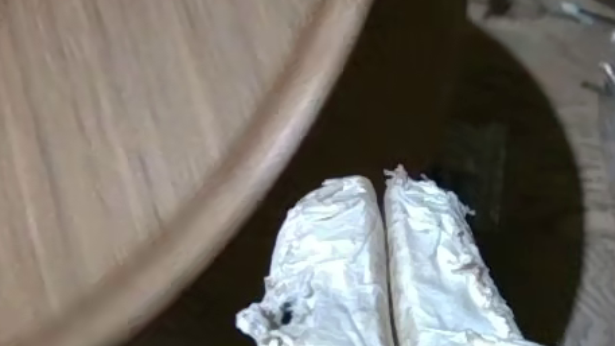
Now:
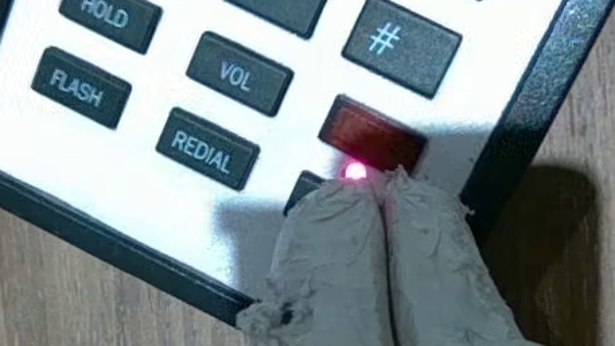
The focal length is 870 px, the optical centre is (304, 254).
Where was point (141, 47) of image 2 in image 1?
out of view
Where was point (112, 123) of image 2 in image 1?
out of view
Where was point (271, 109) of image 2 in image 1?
out of view
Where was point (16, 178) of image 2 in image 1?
out of view
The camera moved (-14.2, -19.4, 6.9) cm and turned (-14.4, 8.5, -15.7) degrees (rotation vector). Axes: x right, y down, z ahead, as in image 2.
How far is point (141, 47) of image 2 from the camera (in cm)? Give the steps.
Match in image 1: out of view, so can't triangulate
Depth: about 13.3 cm
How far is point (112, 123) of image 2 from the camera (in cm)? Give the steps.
Match in image 1: out of view, so can't triangulate
Depth: about 13.7 cm
